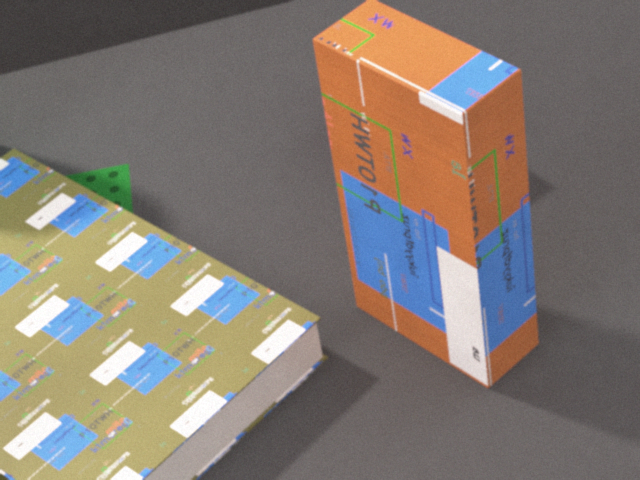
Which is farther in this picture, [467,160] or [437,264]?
[437,264]

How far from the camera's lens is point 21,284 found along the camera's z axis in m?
0.869

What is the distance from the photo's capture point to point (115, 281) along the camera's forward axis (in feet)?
2.827

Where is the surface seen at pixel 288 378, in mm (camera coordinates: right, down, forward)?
(-15, 67, 828)

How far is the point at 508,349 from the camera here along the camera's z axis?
2.671 feet

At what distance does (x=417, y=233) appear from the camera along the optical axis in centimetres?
78.2

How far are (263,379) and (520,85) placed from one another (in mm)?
193

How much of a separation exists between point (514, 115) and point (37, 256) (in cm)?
28.0

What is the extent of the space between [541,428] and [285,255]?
0.179 meters

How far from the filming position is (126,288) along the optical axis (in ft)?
2.812

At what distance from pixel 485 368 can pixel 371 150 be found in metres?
0.120

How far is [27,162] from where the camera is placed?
3.082ft

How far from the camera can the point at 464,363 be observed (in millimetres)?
819

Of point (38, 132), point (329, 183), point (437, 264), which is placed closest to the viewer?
point (437, 264)

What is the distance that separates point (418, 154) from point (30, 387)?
22.1cm

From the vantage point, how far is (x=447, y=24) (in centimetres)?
102.9

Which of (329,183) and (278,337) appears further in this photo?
(329,183)

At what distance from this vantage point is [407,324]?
839 mm

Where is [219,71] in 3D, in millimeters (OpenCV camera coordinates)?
(-60, -100, 1024)

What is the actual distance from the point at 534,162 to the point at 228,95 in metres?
0.191

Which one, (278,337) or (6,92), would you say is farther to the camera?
(6,92)

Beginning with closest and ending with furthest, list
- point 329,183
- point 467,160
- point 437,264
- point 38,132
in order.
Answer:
point 467,160 → point 437,264 → point 329,183 → point 38,132

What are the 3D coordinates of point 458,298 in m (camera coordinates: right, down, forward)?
(0.063, 0.027, 0.789)
